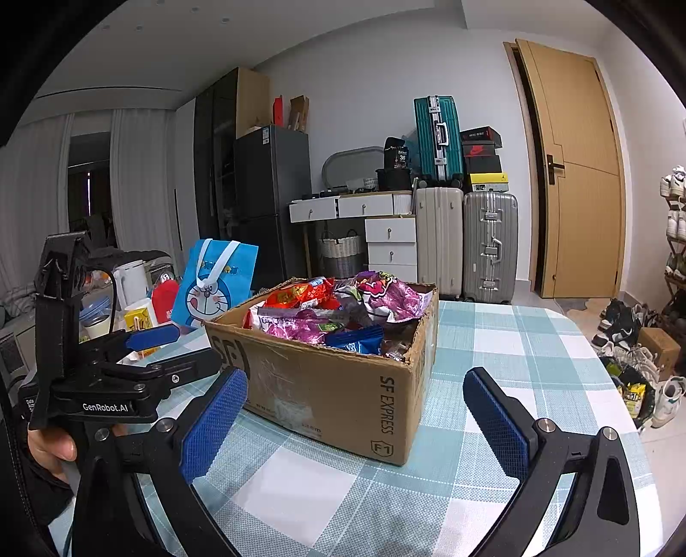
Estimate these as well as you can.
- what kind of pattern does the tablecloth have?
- checked, in light blue and white
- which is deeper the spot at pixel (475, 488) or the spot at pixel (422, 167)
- The spot at pixel (422, 167).
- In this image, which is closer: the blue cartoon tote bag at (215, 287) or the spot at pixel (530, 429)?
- The spot at pixel (530, 429).
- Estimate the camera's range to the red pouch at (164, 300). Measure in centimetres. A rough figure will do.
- ~78 centimeters.
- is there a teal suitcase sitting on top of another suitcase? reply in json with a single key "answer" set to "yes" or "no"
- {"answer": "yes"}
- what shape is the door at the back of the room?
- a tall rectangle
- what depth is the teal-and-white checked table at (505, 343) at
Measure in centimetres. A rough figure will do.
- ~37 centimeters.
